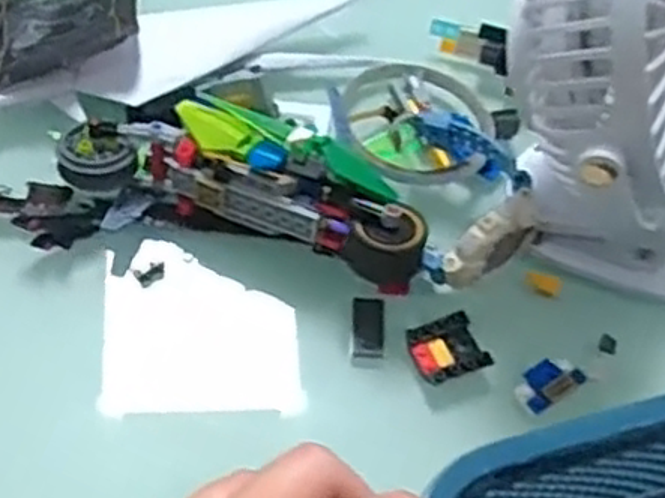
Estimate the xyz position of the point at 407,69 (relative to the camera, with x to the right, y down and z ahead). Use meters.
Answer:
(0.040, -0.099, 0.537)

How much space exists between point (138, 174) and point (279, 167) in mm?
81

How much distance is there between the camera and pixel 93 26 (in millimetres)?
509

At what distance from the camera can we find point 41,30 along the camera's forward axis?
52.1 centimetres

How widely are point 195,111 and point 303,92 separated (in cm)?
9.4

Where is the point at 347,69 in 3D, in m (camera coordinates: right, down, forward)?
(0.006, -0.099, 0.533)

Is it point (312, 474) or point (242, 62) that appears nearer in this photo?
point (312, 474)

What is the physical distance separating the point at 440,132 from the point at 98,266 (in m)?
0.185

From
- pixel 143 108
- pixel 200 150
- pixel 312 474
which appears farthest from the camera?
pixel 143 108

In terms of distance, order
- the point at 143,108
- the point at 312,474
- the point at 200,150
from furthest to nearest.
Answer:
the point at 143,108 > the point at 200,150 > the point at 312,474

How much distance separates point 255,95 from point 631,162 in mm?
181

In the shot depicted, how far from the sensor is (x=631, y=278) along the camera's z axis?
0.485m

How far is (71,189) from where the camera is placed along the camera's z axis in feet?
1.546

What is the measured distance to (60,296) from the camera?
45.5 cm

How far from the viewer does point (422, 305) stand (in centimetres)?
45.8

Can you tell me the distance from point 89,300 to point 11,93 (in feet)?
0.399

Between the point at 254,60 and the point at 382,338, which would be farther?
the point at 254,60

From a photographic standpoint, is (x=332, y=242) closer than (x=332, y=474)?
No

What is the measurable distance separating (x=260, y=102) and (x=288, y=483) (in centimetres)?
27.6

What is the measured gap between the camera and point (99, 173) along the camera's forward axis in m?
0.456

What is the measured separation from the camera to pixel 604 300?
48.3 centimetres

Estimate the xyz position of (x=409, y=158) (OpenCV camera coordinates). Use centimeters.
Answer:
(4.0, -4.8, 51.5)

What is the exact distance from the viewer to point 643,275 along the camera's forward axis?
48.3 centimetres
